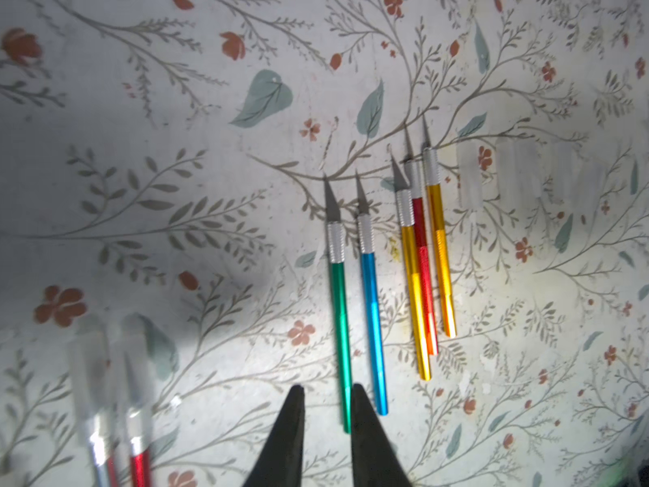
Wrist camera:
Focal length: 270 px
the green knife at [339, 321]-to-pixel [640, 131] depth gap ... 10 cm
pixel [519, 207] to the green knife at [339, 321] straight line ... 16 cm
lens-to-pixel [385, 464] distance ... 6 cm
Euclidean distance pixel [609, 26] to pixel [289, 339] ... 34 cm
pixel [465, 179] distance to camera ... 18 cm
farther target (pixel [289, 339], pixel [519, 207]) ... Pixel [519, 207]
